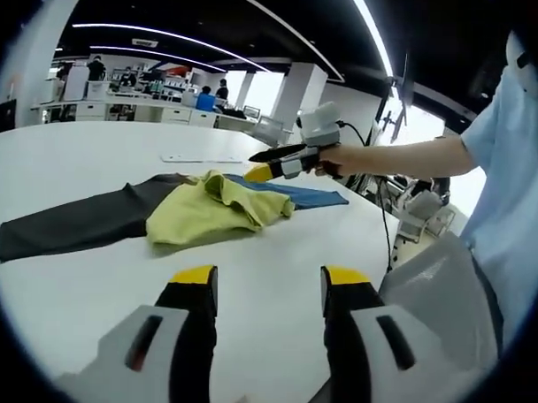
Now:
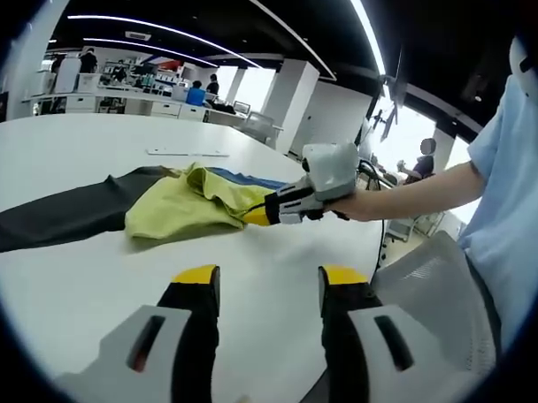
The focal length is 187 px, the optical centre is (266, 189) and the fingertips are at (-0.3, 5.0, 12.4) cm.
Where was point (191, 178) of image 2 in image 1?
[209, 184]
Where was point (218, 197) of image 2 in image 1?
[237, 203]
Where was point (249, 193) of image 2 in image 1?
[265, 199]
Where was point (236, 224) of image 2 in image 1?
[254, 228]
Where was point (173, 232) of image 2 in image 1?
[194, 238]
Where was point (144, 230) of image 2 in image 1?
[166, 236]
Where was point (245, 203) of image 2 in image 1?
[262, 209]
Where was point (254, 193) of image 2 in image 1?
[271, 199]
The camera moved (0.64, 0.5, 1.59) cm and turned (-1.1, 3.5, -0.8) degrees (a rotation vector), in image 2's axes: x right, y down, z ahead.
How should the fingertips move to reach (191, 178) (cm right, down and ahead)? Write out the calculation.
Same point in image 1: (209, 184)
Lens distortion: small
Without the rotation = (209, 184) rotated by (1.1, -3.5, 0.8) degrees = (196, 179)
Parallax in x = 196 - 191 = 5 px, too small to triangulate
Estimated depth ~ 33.6 cm
Right of the camera ~ -14.4 cm
Down from the camera ~ -2.2 cm
Offset = (right, down, depth) - fingertips = (-14.4, -2.2, 33.6) - (-0.3, 5.0, 12.4) = (-14.1, -7.2, 21.2) cm
Is that point where the fingertips would close? no
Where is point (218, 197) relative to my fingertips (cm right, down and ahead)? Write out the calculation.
Same point in image 1: (237, 203)
Lens distortion: small
Without the rotation = (237, 203) rotated by (1.1, -3.5, 0.8) degrees = (225, 199)
Parallax in x = 225 - 218 = 7 px, too small to triangulate
Estimated depth ~ 34.2 cm
Right of the camera ~ -9.1 cm
Down from the camera ~ 1.5 cm
Offset = (right, down, depth) - fingertips = (-9.1, 1.5, 34.2) - (-0.3, 5.0, 12.4) = (-8.8, -3.5, 21.8) cm
Is that point where the fingertips would close? no
